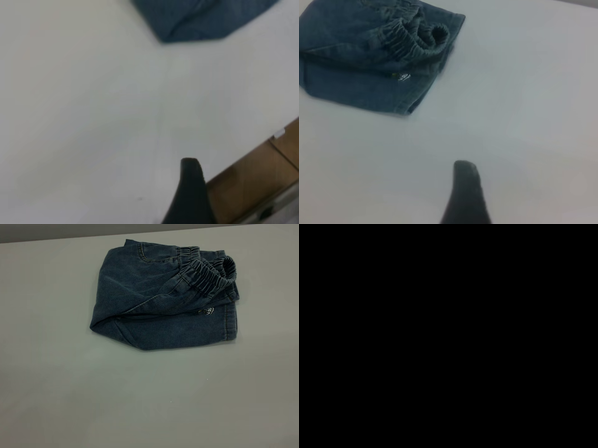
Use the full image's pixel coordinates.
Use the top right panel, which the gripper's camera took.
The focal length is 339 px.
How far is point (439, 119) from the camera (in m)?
0.524
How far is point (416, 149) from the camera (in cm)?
49.3
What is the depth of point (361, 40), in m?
0.547
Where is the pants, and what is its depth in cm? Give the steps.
Pixel: (352, 51)
Edge pixels: (299, 17), (436, 77)
Apparent size = sqrt((436 - 299)^2 + (77 - 17)^2) = 150 px
Real size ≈ 25.7 cm
Depth = focal length * real size / apparent size = 339 * 25.7 / 150 = 58.1 cm
